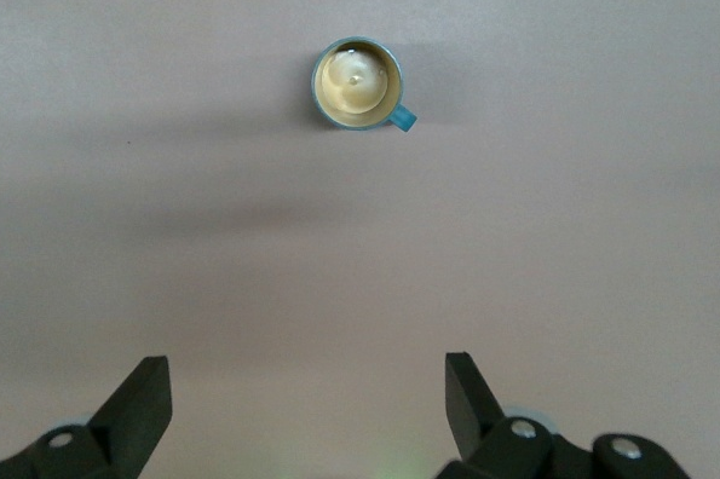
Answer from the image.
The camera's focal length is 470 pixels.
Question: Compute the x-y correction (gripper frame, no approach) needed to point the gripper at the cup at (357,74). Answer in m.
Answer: Move 0.033 metres right and 0.145 metres up.

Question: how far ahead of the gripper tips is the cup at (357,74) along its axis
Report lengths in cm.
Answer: Something like 36.3 centimetres.

